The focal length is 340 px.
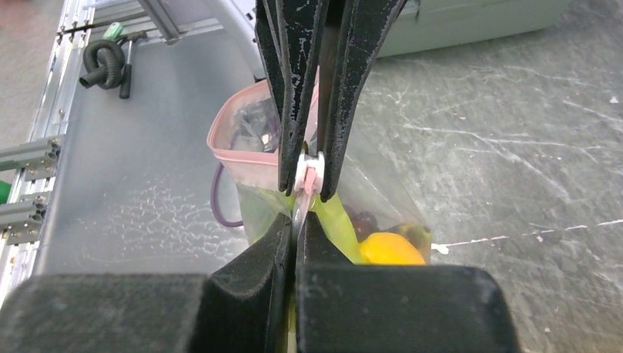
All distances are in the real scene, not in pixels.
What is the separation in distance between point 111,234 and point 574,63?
80.1cm

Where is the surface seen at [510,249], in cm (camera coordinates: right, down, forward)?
(26.4, 9.6, 43.8)

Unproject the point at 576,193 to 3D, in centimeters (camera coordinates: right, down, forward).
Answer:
(36.5, 2.3, 45.4)

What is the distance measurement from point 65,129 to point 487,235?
0.766 m

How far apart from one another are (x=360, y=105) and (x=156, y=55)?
0.440 meters

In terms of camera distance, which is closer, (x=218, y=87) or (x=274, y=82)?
(x=274, y=82)

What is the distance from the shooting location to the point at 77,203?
575mm

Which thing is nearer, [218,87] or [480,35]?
[480,35]

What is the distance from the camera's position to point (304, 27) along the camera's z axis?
0.328 ft

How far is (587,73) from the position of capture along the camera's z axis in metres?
0.523

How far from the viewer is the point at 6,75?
1.996 metres

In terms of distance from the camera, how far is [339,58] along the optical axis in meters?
0.105

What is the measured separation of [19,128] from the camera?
1.800m

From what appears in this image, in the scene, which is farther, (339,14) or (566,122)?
(566,122)

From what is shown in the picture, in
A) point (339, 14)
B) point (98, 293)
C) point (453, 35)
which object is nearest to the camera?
point (98, 293)

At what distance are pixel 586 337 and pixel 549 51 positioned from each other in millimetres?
436

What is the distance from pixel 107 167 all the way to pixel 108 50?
0.240 m

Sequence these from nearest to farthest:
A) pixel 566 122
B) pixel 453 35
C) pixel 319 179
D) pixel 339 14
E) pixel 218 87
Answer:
pixel 339 14
pixel 319 179
pixel 566 122
pixel 453 35
pixel 218 87

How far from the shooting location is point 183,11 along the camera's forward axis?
2.229ft

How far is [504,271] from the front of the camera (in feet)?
1.407

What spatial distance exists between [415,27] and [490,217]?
30.6 cm

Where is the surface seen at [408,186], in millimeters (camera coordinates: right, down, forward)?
(144, 14, 495)

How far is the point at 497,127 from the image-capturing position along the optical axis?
1.674 ft
